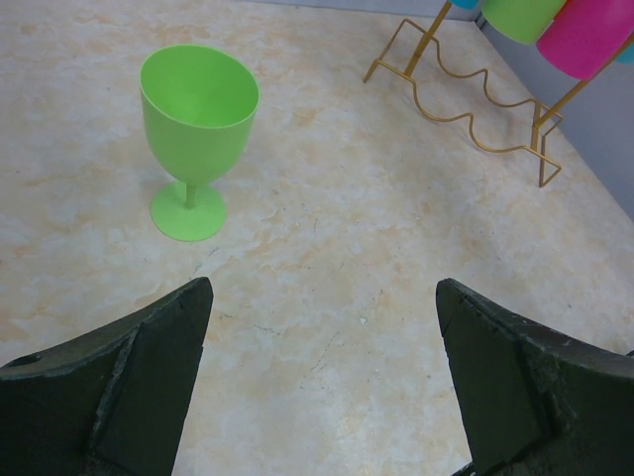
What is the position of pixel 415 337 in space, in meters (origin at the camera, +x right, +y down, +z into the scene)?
(0.102, 0.107, 0.420)

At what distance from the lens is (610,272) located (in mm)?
591

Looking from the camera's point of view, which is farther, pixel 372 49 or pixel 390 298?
pixel 372 49

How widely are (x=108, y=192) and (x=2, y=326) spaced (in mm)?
146

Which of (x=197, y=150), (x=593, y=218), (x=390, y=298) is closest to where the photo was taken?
(x=197, y=150)

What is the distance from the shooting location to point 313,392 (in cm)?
35.6

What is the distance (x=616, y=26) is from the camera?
1.388 ft

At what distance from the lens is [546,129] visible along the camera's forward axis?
737 mm

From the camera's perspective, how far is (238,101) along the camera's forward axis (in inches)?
12.26

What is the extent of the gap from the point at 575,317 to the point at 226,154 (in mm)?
501

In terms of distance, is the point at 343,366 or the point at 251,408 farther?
the point at 343,366

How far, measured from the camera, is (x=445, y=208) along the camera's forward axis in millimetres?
535

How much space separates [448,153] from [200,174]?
423 mm

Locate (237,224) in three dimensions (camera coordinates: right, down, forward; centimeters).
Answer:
(-9.1, -1.5, 41.5)

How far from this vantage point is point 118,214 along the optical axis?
1.232 ft

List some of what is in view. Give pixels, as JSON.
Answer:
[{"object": "standing green wine glass", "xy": [196, 109]}]

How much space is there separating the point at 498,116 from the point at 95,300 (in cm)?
69.6

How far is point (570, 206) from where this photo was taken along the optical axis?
639 millimetres
